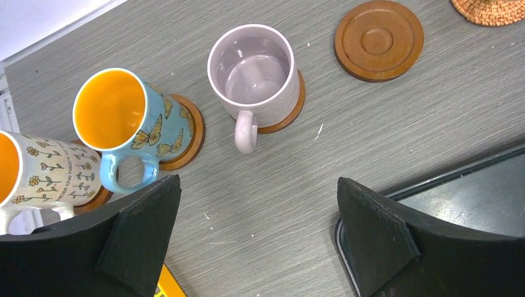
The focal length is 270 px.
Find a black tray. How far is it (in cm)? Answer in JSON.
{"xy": [473, 196], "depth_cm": 30.9}
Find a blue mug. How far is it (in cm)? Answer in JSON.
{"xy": [147, 116], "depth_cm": 26.0}
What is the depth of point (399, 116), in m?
0.335
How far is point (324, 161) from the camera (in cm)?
34.3
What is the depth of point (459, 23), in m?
0.339
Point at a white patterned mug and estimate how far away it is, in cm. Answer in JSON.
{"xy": [252, 68], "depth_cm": 36.2}
